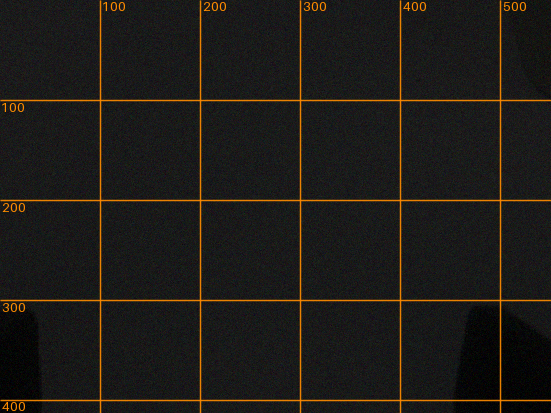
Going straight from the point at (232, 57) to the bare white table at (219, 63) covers 8 millimeters.
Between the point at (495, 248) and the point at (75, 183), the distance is 205 millimeters.
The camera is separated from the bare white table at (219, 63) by 404 millimeters.
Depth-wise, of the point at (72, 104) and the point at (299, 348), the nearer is the point at (299, 348).
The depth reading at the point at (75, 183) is 360 millimeters.
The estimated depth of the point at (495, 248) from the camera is 362 millimeters.
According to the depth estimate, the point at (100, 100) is 386 millimeters from the camera.
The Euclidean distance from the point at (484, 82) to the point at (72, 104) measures 224 millimeters.
